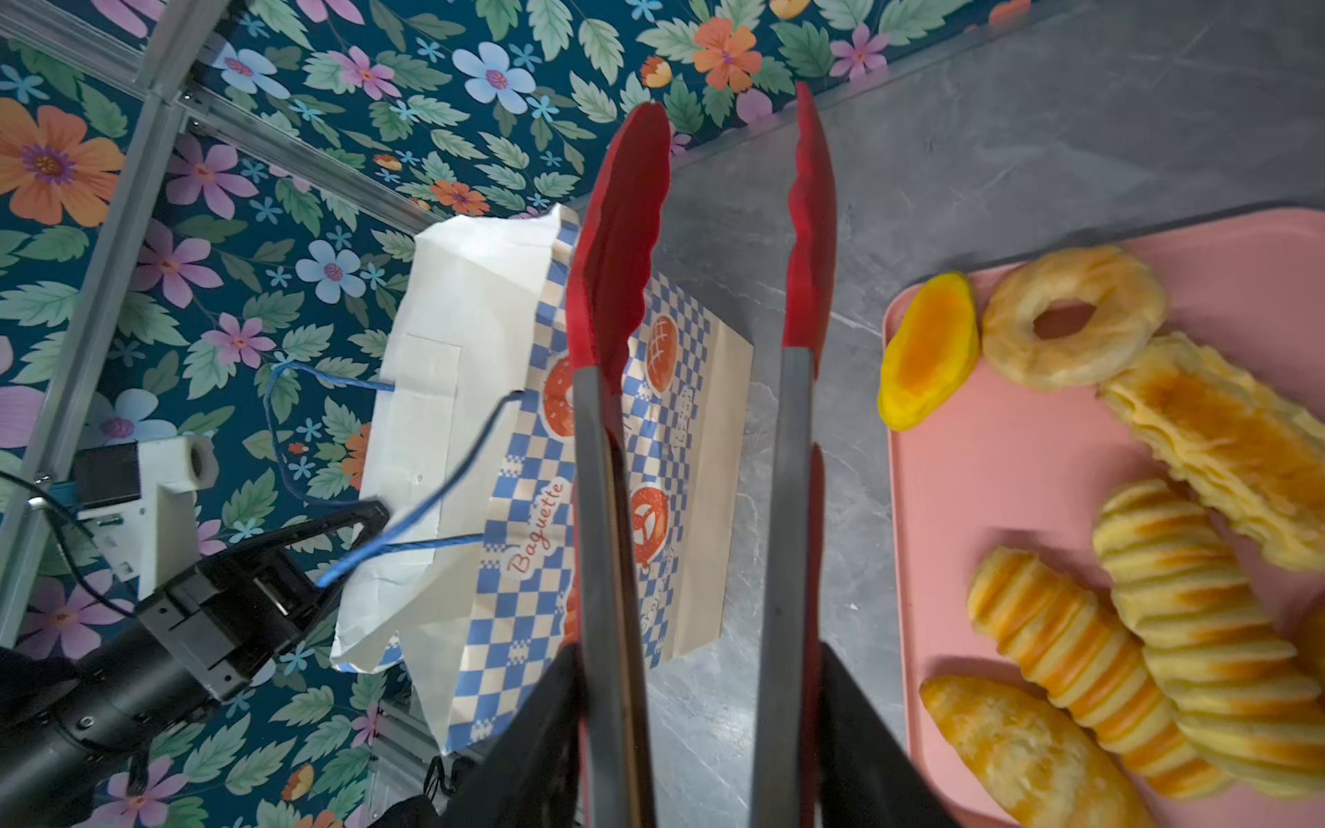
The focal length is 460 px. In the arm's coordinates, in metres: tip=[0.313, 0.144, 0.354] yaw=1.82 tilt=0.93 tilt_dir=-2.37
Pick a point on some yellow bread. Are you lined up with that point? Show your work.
Yellow bread: at (1074, 651)
Where the gripper would land if lowered vertically: (688, 664)
Error right in the image ≈ 0.078 m
Error up in the image ≈ -0.036 m (as if seen from straight overhead; perspective puts the point's pixel above the landing spot)
Image right, in the arm's axes = (cos(yaw), sin(yaw)) = (cos(1.82), sin(1.82)) = (-0.247, 0.969)
Image up, in the arm's axes = (-sin(yaw), cos(yaw)) = (-0.969, -0.247)
Move = error right × image right + error up × image up = 0.078 × (-0.247, 0.969) + (-0.036) × (-0.969, -0.247) = (0.016, 0.084) m
Goal = tip + move = (0.313, 0.144) + (0.016, 0.084) = (0.329, 0.228) m
Length of the move = √(0.016² + 0.084²) = 0.086 m
Lined up (within 0.02 m)? 0.086 ≥ 0.02, so no
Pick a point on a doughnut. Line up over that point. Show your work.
Doughnut: at (1101, 277)
Where the gripper would land if lowered vertically: (688, 664)
Error right in the image ≈ 0.134 m
Error up in the image ≈ 0.181 m
Image right, in the arm's axes = (cos(yaw), sin(yaw)) = (cos(1.82), sin(1.82)) = (-0.247, 0.969)
Image up, in the arm's axes = (-sin(yaw), cos(yaw)) = (-0.969, -0.247)
Move = error right × image right + error up × image up = 0.134 × (-0.247, 0.969) + 0.181 × (-0.969, -0.247) = (-0.208, 0.085) m
Goal = tip + move = (0.313, 0.144) + (-0.208, 0.085) = (0.105, 0.229) m
Length of the move = √((-0.208)² + 0.085²) = 0.225 m
Lined up before moving (within 0.02 m)? 0.225 ≥ 0.02, so no
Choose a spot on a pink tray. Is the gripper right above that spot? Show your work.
Pink tray: at (1009, 467)
Where the gripper would land if lowered vertically: (688, 664)
Error right in the image ≈ 0.064 m
Error up in the image ≈ 0.076 m
Image right, in the arm's axes = (cos(yaw), sin(yaw)) = (cos(1.82), sin(1.82)) = (-0.247, 0.969)
Image up, in the arm's axes = (-sin(yaw), cos(yaw)) = (-0.969, -0.247)
Move = error right × image right + error up × image up = 0.064 × (-0.247, 0.969) + 0.076 × (-0.969, -0.247) = (-0.089, 0.043) m
Goal = tip + move = (0.313, 0.144) + (-0.089, 0.043) = (0.224, 0.187) m
Length of the move = √((-0.089)² + 0.043²) = 0.099 m
Lined up (within 0.02 m)? 0.099 ≥ 0.02, so no
